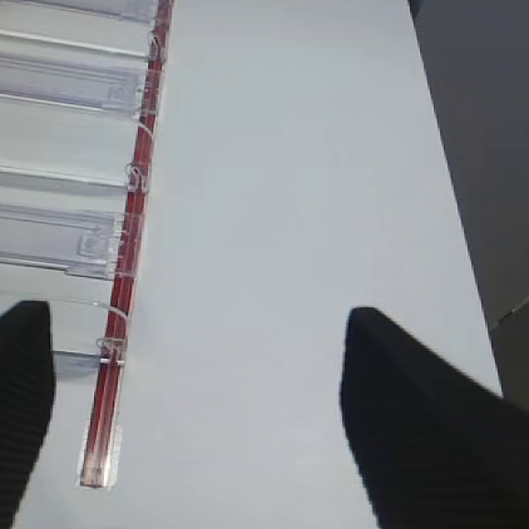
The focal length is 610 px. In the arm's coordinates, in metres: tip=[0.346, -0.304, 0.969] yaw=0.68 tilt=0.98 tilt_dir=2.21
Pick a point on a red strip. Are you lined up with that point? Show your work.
Red strip: at (98, 453)
Going straight down, the gripper lands at: (173, 495)
Gap right in the image: about -0.034 m
Gap up in the image: about 0.016 m
Image right, in the arm's axes = (cos(yaw), sin(yaw)) = (cos(0.68), sin(0.68)) = (0.778, 0.629)
Image up, in the arm's axes = (-sin(yaw), cos(yaw)) = (-0.629, 0.778)
Move = gap right * image right + gap up * image up = -0.034 * (0.778, 0.629) + 0.016 * (-0.629, 0.778) = (-0.037, -0.009) m
New position = tip + move = (0.346, -0.304) + (-0.037, -0.009) = (0.309, -0.313) m
Length of the move = sqrt((-0.037)^2 + (-0.009)^2) = 0.038 m
Lined up (within 0.02 m)? 0.038 >= 0.02, so no
